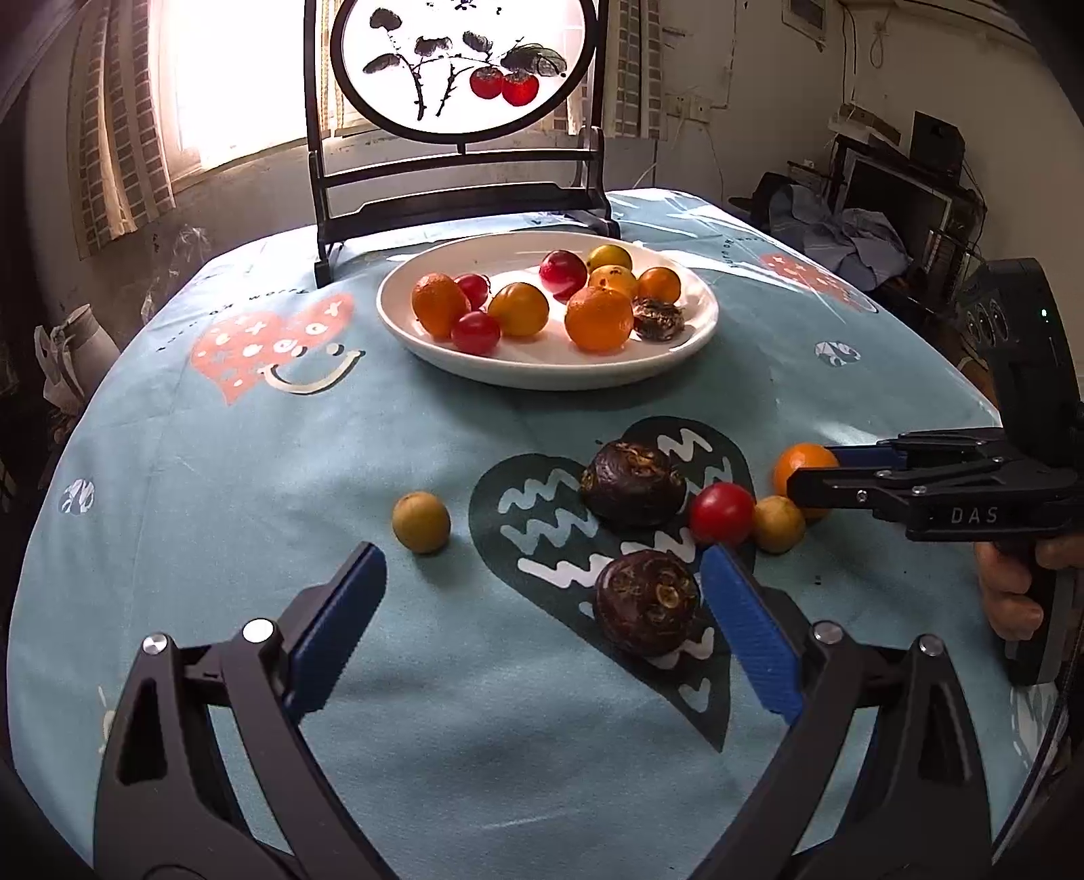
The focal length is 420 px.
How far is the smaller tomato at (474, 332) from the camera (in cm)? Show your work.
True size ≈ 2.9 cm
Edge pixels: (458, 320), (495, 347)
Apparent size = sqrt((495 - 458)^2 + (347 - 320)^2) = 46 px
Depth = focal length * true size / apparent size = 420 * 2.9 / 46 = 26.5 cm
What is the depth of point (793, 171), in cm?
109.3
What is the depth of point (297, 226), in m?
0.851
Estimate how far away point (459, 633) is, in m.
0.144
